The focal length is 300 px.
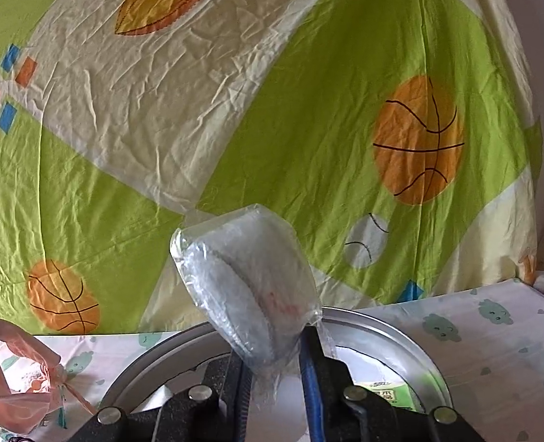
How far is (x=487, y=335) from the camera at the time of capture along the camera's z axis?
0.27 m

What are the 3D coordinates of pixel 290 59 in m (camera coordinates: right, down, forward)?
(0.020, -0.182, 0.301)

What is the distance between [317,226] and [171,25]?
0.31m

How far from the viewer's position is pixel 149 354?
0.816ft

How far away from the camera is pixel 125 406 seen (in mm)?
205

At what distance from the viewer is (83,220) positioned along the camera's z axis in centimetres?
33.4

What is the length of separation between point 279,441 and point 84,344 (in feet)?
1.19

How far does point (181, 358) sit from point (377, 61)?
412 millimetres

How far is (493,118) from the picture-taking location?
304 millimetres

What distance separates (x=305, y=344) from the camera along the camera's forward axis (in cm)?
10.1

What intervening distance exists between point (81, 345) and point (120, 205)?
25.1cm

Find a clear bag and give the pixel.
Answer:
[244, 293]

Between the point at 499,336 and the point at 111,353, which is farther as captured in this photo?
the point at 111,353

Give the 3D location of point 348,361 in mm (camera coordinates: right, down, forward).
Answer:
(78, 140, 272)

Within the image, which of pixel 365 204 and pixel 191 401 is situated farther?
pixel 365 204

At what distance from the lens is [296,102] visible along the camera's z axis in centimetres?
32.6

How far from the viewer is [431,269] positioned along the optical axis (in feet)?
1.23
